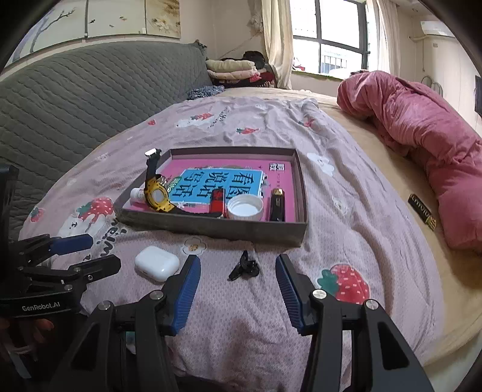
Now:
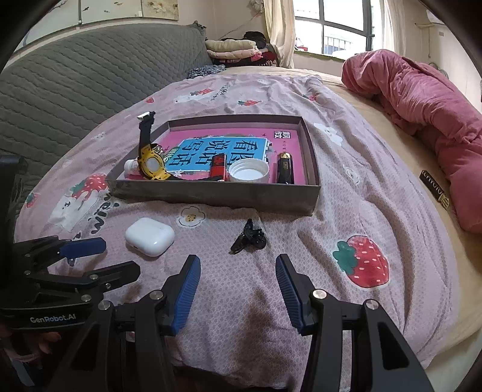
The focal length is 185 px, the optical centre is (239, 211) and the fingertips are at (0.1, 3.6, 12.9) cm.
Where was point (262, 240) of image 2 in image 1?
[256, 269]
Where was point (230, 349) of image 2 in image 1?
[228, 360]
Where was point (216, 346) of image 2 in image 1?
[216, 358]
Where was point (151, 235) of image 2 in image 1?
[158, 263]
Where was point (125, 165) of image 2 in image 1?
[131, 193]
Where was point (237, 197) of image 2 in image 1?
[234, 231]
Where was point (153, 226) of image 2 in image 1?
[160, 255]
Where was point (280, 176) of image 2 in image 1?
[273, 213]
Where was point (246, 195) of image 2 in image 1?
[242, 229]
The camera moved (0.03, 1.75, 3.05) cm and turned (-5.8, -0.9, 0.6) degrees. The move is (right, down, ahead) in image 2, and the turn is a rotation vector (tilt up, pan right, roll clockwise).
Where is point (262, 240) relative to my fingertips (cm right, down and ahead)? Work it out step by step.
Match in image 1: (256, 269)
Lens distortion: small
Without the rotation = (256, 269) rotated by (5.8, 0.9, -0.6) degrees = (259, 249)
Parallax in y = 249 - 240 = 9 px, too small to triangulate
Depth by eye: about 18.3 cm
Right of the camera = (x - centre x) * depth / focal length = (262 - 239) * 18.3 / 185 = 2.3 cm
Down from the camera = (y - centre y) * depth / focal length = (240 - 211) * 18.3 / 185 = 2.9 cm
From the fingertips = (right, down, depth) - fingertips = (2.3, 2.9, 18.3) - (0.1, 3.6, 12.9) = (2.2, -0.7, 5.4) cm
If I closed now, would that point be between the fingertips? no
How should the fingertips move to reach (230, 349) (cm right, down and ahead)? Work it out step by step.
Match in image 1: (228, 360)
Lens distortion: too large to triangulate
Depth by eye: about 12.2 cm
Right of the camera: about -0.8 cm
Down from the camera: about 11.4 cm
From the fingertips = (right, down, depth) - fingertips = (-0.8, 11.4, 12.2) - (0.1, 3.6, 12.9) = (-0.9, 7.8, -0.7) cm
If I closed now, would that point be between the fingertips? no
